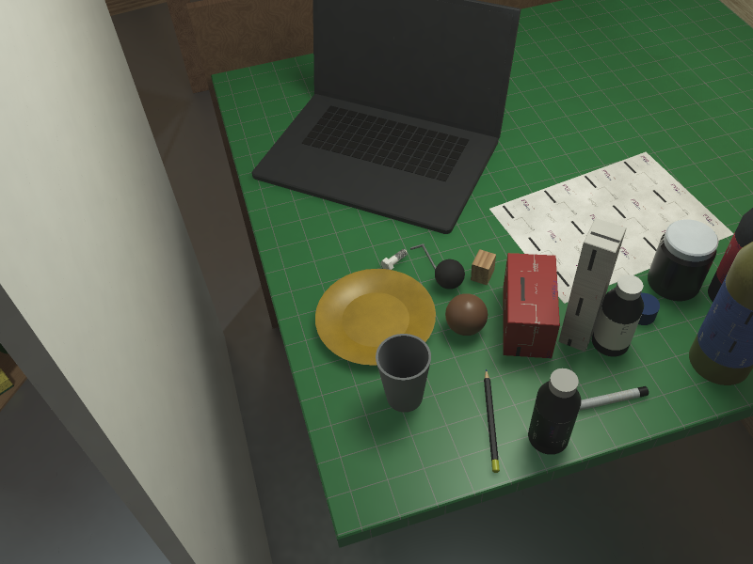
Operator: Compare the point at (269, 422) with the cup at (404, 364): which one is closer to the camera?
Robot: The cup at (404, 364), it seems.
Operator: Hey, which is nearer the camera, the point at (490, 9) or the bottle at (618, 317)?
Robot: That's the bottle at (618, 317).
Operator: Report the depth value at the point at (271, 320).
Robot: It's 2025 millimetres away.
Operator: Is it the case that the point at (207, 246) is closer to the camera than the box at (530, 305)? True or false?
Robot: false
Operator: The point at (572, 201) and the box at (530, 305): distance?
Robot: Looks like 293 millimetres.
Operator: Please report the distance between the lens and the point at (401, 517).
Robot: Somewhere near 840 millimetres.
